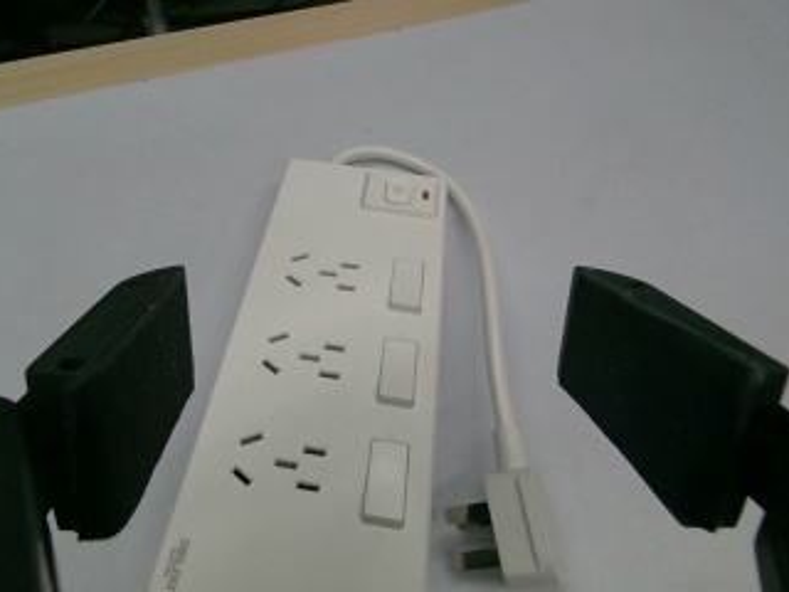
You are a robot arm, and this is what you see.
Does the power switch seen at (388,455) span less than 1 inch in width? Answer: Yes.
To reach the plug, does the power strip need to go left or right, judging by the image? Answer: Right.
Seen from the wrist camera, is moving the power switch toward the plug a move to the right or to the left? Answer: Right.
